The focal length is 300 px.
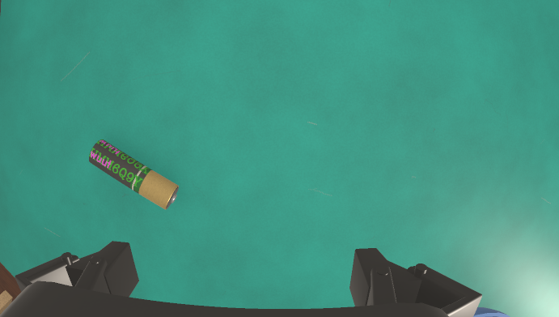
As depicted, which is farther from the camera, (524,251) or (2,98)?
(524,251)

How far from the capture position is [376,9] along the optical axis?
13.3 centimetres

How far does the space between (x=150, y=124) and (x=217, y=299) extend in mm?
111

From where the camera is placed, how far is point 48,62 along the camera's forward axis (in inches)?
5.40

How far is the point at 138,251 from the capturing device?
6.51 inches

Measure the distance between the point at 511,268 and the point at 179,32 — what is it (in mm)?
267

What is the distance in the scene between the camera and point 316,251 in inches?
6.45

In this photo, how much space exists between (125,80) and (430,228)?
0.188 meters

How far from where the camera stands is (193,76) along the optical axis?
0.463 ft

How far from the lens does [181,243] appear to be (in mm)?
163

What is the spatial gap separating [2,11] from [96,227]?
0.534 feet

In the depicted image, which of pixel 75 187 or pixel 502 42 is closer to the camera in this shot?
pixel 502 42

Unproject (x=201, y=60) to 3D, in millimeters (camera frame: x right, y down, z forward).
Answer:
(-38, -47, 139)

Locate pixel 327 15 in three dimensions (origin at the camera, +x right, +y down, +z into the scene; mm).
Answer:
(23, -69, 134)

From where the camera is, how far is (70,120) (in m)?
0.146

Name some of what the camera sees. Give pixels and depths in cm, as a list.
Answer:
- battery [133,174]: 13.9 cm

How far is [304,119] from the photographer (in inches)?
5.76
